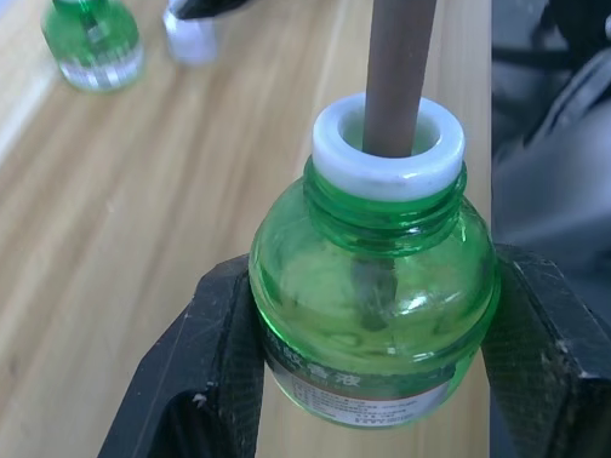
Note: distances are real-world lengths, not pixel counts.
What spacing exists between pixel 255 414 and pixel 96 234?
180mm

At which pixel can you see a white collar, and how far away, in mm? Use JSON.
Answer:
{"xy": [387, 179], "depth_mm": 62}

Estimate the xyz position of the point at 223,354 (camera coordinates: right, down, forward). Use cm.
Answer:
(-1.1, 1.7, 6.5)

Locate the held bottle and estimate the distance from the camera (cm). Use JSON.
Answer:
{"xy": [367, 316], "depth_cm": 6.9}

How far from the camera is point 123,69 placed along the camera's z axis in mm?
257

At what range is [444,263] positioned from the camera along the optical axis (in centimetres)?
7.1

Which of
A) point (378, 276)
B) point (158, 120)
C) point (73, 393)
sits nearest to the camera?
point (378, 276)

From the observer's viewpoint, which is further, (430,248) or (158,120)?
(158,120)

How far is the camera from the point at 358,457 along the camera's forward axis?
0.549 feet

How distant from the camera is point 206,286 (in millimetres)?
79

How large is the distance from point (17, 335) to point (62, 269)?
0.03 m

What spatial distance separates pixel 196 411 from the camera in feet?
0.20

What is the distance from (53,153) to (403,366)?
0.24 metres

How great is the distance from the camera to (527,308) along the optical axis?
0.07m

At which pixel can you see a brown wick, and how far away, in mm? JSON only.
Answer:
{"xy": [401, 39], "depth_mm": 57}

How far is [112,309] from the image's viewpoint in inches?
8.28

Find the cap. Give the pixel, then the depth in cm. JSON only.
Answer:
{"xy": [192, 36], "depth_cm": 26.7}

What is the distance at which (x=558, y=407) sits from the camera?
0.06 metres

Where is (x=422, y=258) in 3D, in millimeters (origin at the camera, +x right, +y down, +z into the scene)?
(17, 4, 70)

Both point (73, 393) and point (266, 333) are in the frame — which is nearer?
point (266, 333)

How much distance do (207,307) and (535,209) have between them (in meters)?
0.30
